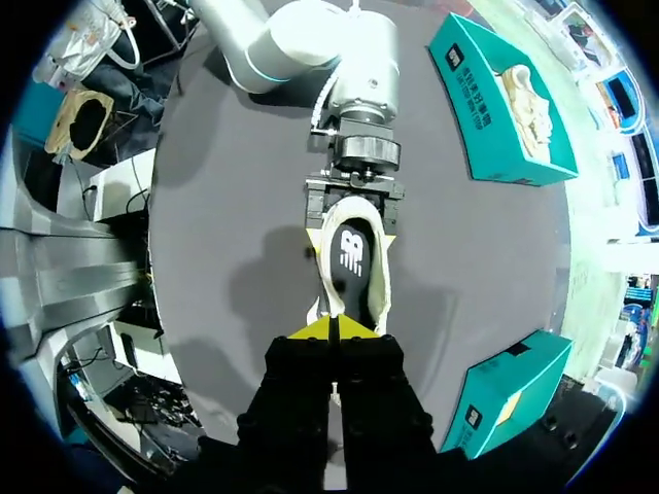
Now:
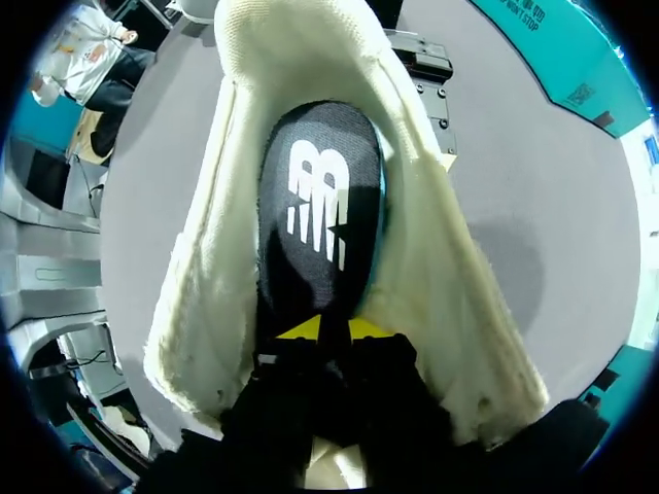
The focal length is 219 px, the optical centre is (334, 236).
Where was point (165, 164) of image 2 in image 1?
[233, 210]
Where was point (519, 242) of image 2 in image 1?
[426, 263]
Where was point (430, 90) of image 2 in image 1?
[391, 205]
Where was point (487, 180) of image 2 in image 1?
[412, 236]
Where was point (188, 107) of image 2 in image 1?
[245, 169]
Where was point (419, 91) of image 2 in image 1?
[386, 208]
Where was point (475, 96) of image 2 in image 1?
[417, 187]
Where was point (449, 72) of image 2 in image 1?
[401, 198]
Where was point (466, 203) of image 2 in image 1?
[400, 247]
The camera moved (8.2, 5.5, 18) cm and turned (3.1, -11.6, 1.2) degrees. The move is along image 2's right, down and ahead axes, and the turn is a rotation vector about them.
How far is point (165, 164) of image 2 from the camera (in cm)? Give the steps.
Match in image 1: (233, 210)
Lens distortion: too large to triangulate
Estimated depth ≈ 16.6 cm
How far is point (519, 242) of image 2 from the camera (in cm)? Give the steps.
Match in image 1: (426, 263)
Lens distortion: too large to triangulate
Estimated depth ≈ 12.0 cm
